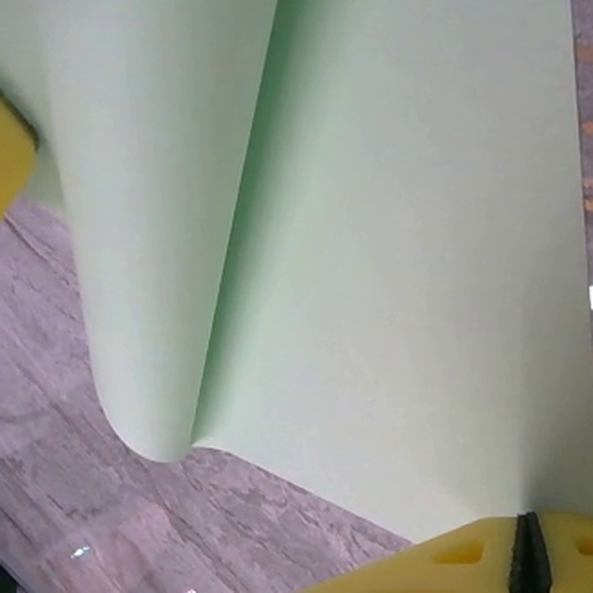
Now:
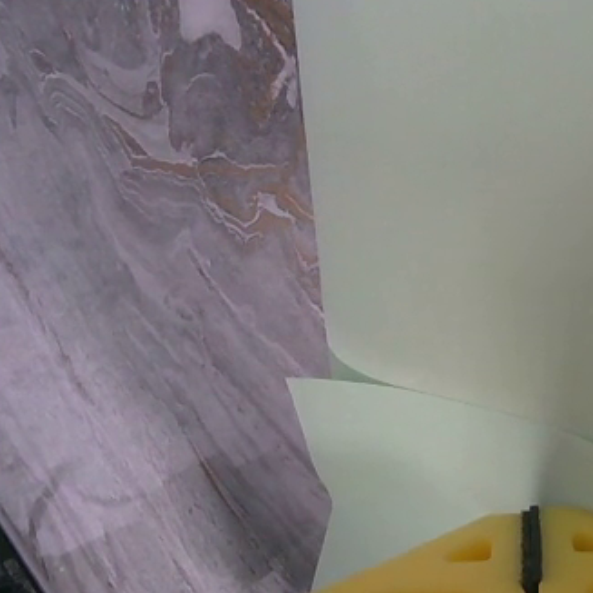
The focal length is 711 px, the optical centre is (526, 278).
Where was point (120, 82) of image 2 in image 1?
out of view
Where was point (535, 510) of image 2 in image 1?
on the gripper
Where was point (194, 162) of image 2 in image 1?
out of view
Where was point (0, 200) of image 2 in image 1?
out of view
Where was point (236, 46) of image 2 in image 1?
out of view
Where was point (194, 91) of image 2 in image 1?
out of view
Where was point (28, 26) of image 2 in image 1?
out of view
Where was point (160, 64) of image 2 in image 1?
out of view
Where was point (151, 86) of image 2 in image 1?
out of view
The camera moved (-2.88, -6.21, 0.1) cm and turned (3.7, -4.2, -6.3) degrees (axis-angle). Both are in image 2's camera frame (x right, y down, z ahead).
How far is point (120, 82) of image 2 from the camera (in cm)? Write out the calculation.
Same point in image 1: out of view, so can't triangulate
Depth ≈ 15.3 cm
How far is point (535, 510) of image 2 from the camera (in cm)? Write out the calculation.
Same point in image 1: it moves with the camera, so can't triangulate
Depth ≈ 8.8 cm
